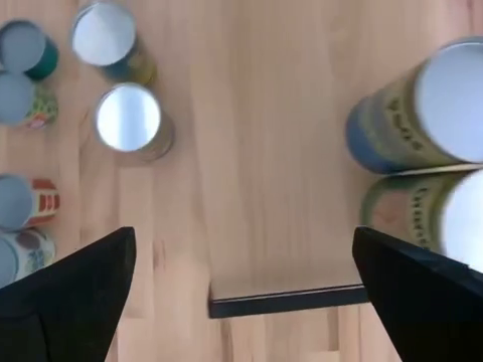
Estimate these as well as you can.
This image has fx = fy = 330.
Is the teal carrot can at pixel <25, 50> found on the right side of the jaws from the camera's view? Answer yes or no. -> no
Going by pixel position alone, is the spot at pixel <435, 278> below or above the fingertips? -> below
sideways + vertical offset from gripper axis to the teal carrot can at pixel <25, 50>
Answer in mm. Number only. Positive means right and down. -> [-242, -68]
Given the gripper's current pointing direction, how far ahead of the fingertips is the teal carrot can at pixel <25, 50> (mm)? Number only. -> 323
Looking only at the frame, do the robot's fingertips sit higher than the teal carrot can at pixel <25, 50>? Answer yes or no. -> no
